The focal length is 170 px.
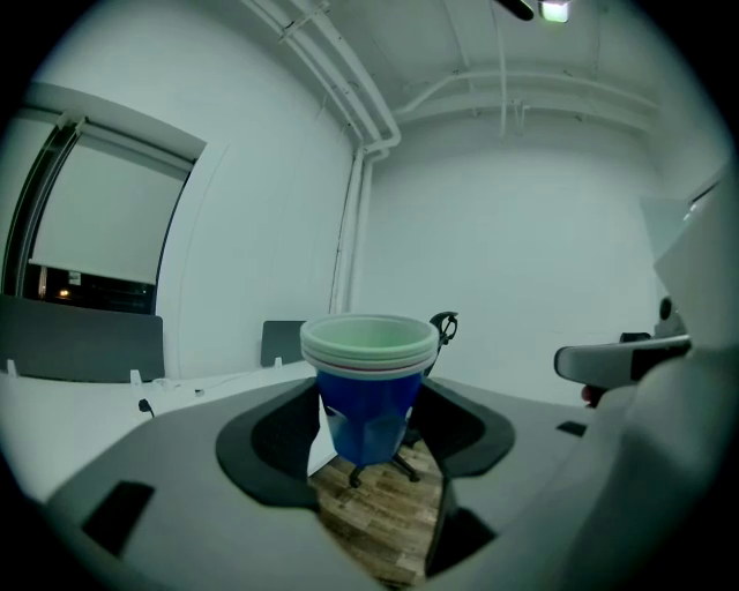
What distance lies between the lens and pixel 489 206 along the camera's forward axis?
1242 mm

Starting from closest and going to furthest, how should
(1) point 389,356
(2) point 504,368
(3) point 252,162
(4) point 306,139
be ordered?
(1) point 389,356
(3) point 252,162
(4) point 306,139
(2) point 504,368

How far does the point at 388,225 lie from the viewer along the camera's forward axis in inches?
63.49

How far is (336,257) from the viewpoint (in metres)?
1.396

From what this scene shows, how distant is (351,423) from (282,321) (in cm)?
87.2

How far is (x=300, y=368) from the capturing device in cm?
87.1

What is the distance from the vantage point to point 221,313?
0.669 metres

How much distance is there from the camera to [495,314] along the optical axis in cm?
116.5

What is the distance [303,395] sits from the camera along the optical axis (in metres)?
0.090

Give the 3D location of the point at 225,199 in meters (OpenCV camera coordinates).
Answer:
(-0.677, -0.454, 0.631)

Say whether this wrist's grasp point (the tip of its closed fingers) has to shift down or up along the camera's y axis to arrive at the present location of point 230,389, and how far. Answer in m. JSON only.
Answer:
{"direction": "down", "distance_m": 0.312}

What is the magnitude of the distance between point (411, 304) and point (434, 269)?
1.152ft

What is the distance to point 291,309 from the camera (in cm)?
104.0

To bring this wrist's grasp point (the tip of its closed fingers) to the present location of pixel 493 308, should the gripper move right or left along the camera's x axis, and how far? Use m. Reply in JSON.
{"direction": "right", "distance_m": 0.959}

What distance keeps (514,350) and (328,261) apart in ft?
5.256

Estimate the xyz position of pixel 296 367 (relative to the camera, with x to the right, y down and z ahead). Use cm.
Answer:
(-39.4, 40.1, 87.3)

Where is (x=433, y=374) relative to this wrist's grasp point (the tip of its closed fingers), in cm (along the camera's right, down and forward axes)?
(52.8, 60.8, 120.2)

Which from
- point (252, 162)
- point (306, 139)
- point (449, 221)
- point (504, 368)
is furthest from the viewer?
point (449, 221)

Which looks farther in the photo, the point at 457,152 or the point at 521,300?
the point at 457,152

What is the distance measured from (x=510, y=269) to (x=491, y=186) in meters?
0.789

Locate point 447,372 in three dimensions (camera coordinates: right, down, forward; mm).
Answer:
(639, 631, 1271)

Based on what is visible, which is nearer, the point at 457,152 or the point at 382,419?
the point at 382,419

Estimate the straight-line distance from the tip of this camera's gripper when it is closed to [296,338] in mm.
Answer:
937

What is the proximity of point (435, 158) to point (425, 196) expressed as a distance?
1.683 feet

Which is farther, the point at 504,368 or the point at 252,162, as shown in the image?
the point at 504,368

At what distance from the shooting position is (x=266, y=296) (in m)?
0.884

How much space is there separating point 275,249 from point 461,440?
1078 mm
